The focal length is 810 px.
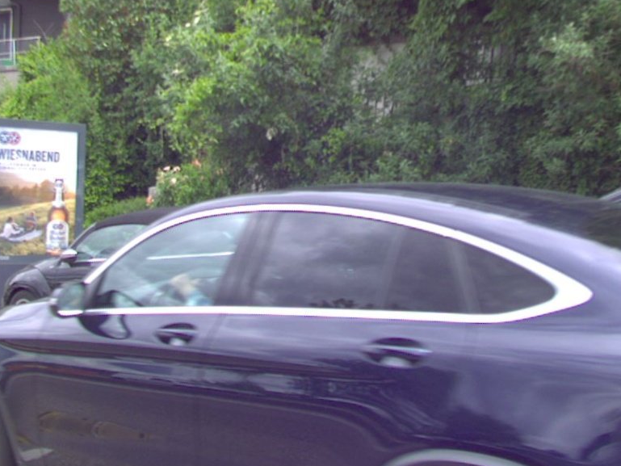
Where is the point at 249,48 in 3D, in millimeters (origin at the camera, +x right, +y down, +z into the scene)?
(-735, -2133, 9475)

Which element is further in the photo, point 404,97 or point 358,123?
point 404,97

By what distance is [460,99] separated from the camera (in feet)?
33.1

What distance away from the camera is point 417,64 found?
11318mm

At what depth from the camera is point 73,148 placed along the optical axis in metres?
11.2

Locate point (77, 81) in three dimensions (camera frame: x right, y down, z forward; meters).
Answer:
(-4.72, -2.97, 16.13)

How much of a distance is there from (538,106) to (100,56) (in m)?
9.13

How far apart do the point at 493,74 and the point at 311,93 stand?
266 cm

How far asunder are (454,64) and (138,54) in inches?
286

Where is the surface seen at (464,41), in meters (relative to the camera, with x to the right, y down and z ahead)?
(2.07, -2.52, 10.90)

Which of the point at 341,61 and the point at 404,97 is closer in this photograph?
the point at 341,61

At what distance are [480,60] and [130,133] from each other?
7641mm

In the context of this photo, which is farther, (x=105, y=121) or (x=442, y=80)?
(x=105, y=121)

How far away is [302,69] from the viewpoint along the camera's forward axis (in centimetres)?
957

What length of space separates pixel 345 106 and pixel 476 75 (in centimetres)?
209

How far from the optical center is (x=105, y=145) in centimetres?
1547

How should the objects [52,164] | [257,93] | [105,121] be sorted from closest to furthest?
[257,93]
[52,164]
[105,121]

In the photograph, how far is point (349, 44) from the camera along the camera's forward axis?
1003 centimetres

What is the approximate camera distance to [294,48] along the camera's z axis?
32.0 ft

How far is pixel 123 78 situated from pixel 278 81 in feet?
21.7

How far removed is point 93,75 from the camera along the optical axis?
1643cm

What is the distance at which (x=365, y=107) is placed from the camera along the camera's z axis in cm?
1000

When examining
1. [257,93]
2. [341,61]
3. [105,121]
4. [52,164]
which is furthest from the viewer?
[105,121]
